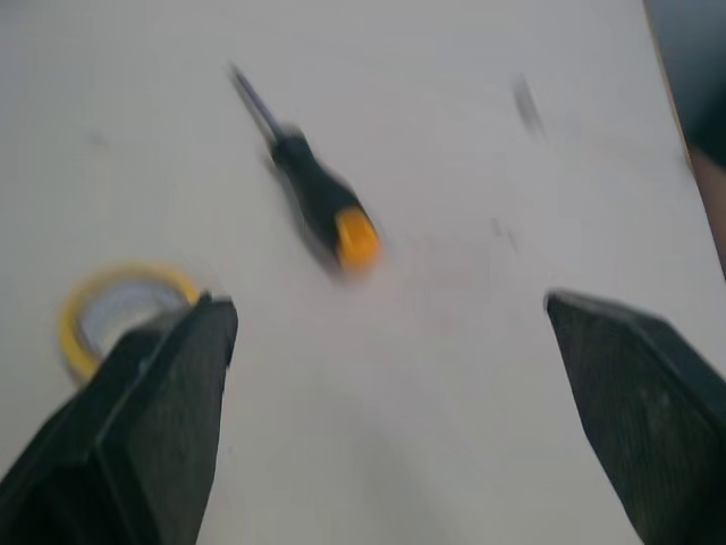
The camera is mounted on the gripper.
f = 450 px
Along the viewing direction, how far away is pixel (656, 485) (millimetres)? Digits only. 65
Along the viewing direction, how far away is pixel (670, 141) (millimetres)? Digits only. 341
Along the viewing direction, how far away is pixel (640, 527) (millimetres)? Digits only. 68
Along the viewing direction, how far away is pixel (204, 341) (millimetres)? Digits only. 80
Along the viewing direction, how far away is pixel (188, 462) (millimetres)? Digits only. 69
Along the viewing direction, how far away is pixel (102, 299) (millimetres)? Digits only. 159
